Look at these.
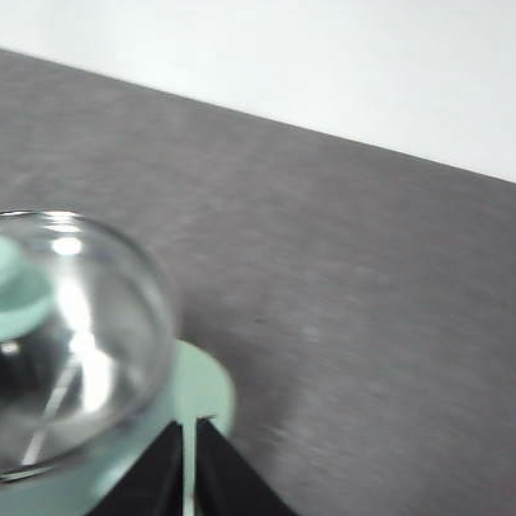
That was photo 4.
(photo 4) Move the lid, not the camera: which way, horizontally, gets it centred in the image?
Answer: right
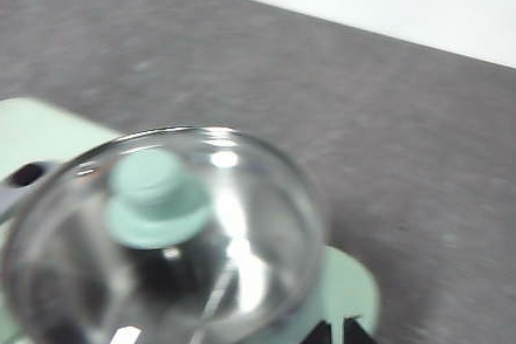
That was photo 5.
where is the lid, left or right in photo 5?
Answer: left
